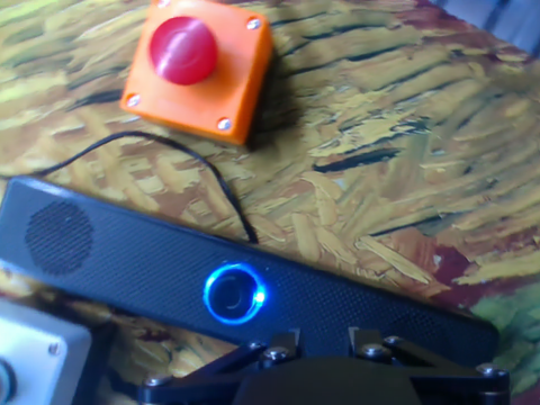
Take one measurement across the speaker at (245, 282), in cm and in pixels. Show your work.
Real size ≈ 5.7 cm
Edge pixels: (228, 340), (256, 250)
Apparent size = √((256 − 228)² + (340 − 250)²) = 94 px
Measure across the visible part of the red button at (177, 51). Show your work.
Real size ≈ 3.8 cm
Edge pixels: (150, 51), (217, 51)
Apparent size = 217 − 150 = 67 px
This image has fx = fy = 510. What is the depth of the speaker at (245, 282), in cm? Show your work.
Depth = focal length × real size ÷ apparent size = 510 × 5.7 ÷ 94 = 30.9 cm
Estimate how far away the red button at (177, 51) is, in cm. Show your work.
Depth = focal length × real size ÷ apparent size = 510 × 3.8 ÷ 67 = 28.9 cm
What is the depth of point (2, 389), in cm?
28.4
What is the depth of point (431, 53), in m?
0.374
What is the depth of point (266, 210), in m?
0.369
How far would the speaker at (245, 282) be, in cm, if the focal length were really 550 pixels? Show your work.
Depth = focal length × real size ÷ apparent size = 550 × 5.7 ÷ 94 = 33.4 cm
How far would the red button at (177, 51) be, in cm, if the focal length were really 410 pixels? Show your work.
Depth = focal length × real size ÷ apparent size = 410 × 3.8 ÷ 67 = 23.3 cm
